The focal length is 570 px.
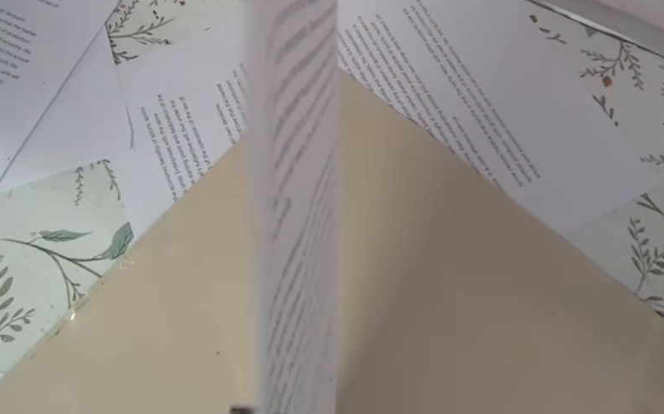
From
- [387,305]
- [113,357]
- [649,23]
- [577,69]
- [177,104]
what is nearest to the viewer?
[113,357]

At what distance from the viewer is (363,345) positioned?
31.6 cm

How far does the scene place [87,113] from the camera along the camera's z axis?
1.121ft

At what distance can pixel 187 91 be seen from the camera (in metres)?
0.355

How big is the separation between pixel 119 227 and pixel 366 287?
5.66 inches

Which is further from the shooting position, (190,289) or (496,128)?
(496,128)

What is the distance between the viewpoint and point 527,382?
320 millimetres

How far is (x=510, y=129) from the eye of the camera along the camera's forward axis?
1.215 feet

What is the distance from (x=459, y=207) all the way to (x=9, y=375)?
260 millimetres

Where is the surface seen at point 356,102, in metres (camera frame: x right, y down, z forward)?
(0.014, -0.064, 0.365)

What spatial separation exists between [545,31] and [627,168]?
10.0cm

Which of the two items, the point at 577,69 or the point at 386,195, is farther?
the point at 577,69

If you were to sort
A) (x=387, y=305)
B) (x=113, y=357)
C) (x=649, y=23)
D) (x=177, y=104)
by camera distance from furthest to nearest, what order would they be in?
(x=649, y=23) > (x=177, y=104) > (x=387, y=305) > (x=113, y=357)

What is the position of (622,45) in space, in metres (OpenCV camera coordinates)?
(0.192, -0.105, 0.400)

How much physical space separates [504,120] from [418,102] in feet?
0.179

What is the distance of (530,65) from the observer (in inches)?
15.26

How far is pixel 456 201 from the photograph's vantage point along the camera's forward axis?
349 millimetres

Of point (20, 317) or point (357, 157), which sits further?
point (357, 157)

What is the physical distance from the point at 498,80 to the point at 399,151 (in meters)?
0.084

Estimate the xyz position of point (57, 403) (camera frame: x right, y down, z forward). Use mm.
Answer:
(-140, 92, 288)

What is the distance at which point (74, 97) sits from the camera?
344 millimetres

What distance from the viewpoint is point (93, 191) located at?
12.82 inches

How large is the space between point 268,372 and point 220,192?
262mm
